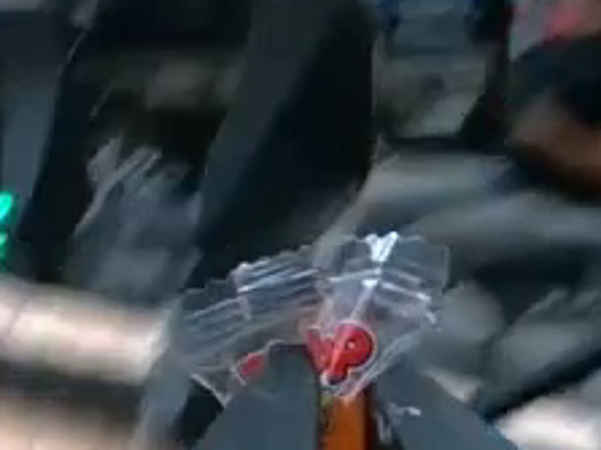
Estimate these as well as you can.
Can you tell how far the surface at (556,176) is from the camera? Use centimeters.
221.6 cm
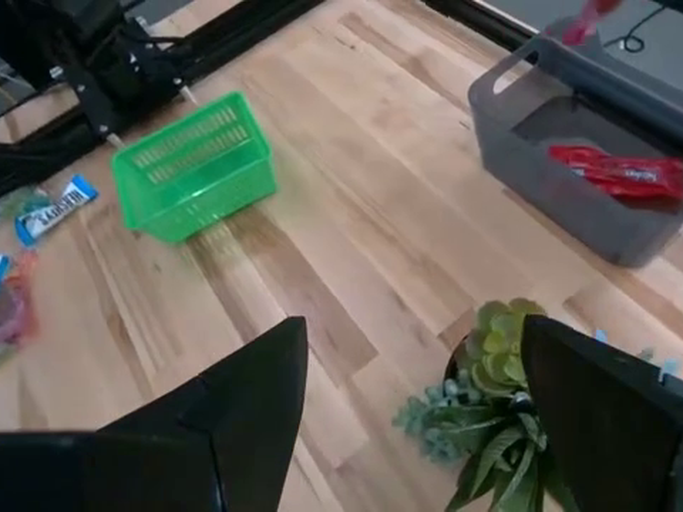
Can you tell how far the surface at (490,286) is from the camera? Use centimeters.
37.5 cm
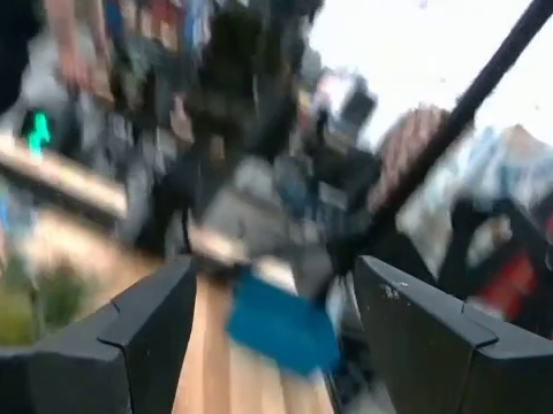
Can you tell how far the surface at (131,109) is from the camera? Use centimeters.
30.3 cm
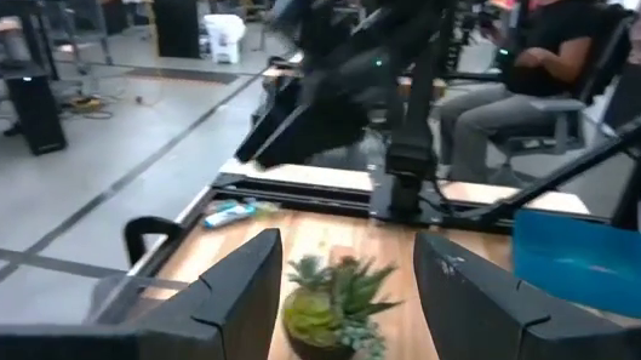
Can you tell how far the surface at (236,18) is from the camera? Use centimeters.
517.1 cm
